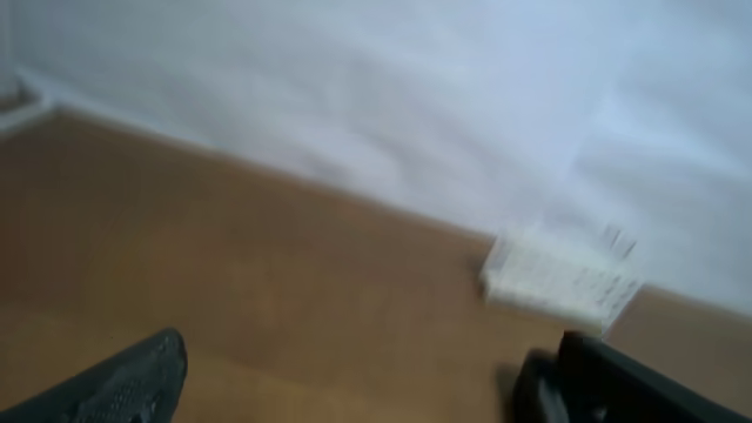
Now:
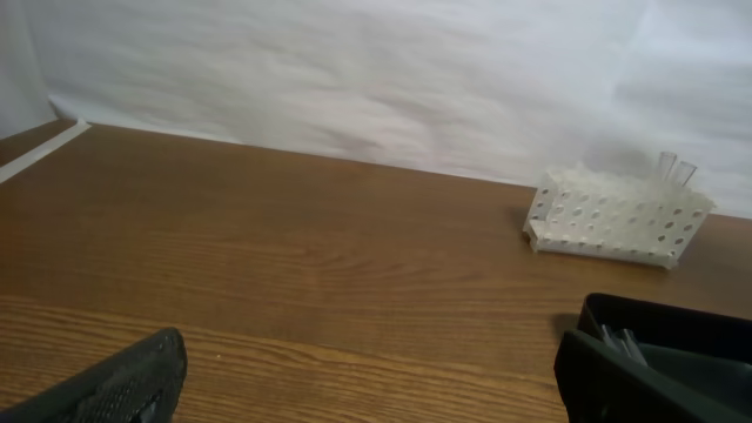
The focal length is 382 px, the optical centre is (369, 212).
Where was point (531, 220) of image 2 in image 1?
[487, 270]
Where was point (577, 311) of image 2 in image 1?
[519, 363]
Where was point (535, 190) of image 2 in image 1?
[493, 241]
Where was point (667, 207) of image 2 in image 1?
[608, 274]
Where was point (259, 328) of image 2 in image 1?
[207, 346]
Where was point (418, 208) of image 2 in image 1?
[382, 243]
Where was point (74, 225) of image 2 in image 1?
[21, 211]
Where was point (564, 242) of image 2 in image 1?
[514, 295]
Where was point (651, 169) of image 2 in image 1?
[597, 236]
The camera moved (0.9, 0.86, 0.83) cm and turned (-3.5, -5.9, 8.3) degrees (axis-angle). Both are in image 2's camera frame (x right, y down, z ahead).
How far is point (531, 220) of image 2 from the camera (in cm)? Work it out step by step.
Match in image 1: (487, 270)
Lens distortion: small
With the camera's turn undone = (487, 270) rotated by (3.5, 5.9, -8.3) degrees = (536, 227)
Parallax in y = 227 - 220 = 7 px, too small to triangulate
Depth by eye ≈ 47.1 cm
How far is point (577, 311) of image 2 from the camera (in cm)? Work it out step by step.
Match in image 1: (519, 363)
Lens distortion: small
With the camera's turn undone = (519, 363) rotated by (3.5, 5.9, -8.3) degrees = (582, 317)
Parallax in y = 317 - 311 = 6 px, too small to triangulate
Depth by eye ≈ 37.7 cm
